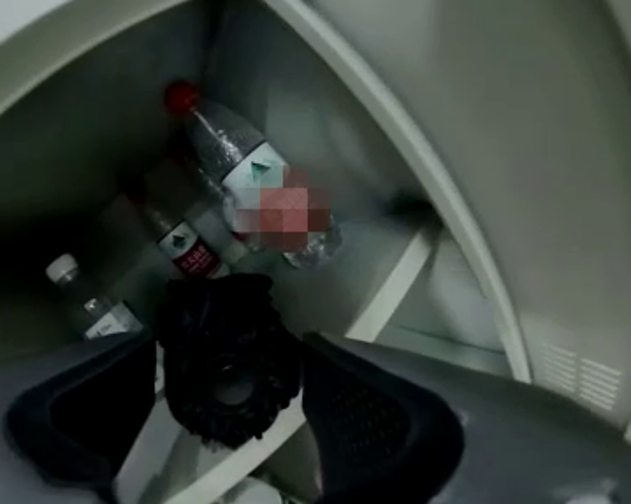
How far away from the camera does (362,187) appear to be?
0.739 feet

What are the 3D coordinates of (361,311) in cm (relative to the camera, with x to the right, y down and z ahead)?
(2.9, 3.7, 17.4)

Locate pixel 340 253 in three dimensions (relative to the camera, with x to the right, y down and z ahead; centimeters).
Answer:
(2.2, 0.2, 24.9)

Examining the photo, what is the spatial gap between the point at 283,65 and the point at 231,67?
65 mm

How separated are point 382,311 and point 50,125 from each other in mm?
263

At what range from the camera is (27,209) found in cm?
15.5

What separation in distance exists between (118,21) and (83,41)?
0.061 ft

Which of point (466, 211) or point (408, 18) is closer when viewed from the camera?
point (408, 18)

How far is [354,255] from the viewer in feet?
0.76

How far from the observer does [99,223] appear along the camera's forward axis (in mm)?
333

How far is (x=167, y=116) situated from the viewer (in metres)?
0.25

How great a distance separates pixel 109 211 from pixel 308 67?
37.9cm

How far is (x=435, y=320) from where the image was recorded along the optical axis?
12.30 inches

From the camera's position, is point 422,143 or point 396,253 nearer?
point 422,143

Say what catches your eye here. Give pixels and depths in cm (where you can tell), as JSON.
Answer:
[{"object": "black umbrella", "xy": [222, 343]}, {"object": "big grey locker", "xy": [69, 134], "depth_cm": 13.4}]

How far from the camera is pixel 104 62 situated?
107 millimetres

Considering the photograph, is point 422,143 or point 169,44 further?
point 169,44

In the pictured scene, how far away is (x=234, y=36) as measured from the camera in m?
0.17
